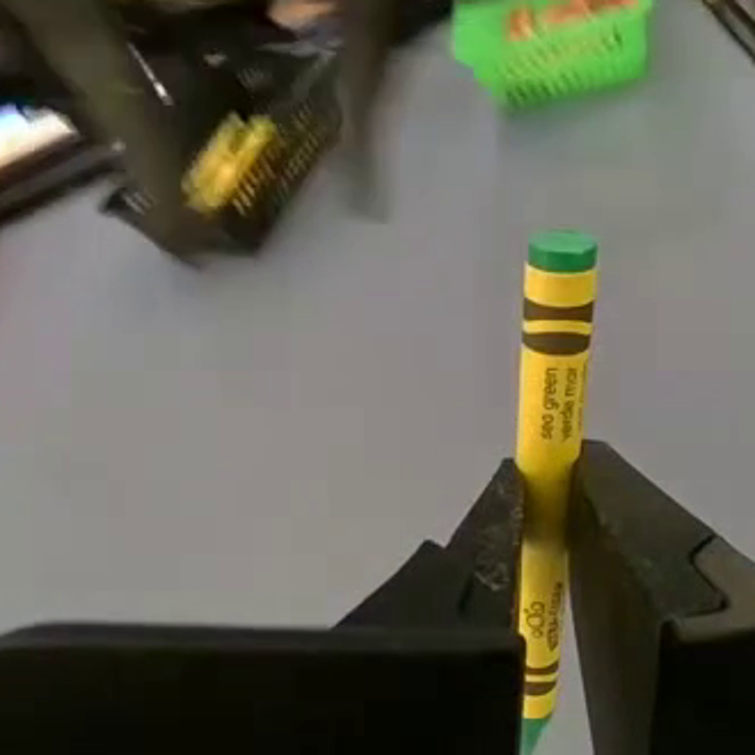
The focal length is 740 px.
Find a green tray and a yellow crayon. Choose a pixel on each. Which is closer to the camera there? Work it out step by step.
Green tray: at (577, 58), depth: about 42.7 cm
Yellow crayon: at (561, 277), depth: about 8.7 cm
Depths: 8.7 < 42.7
Closer to the camera: yellow crayon
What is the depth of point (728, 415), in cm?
30.4
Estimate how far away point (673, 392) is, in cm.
31.9
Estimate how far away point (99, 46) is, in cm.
17.7
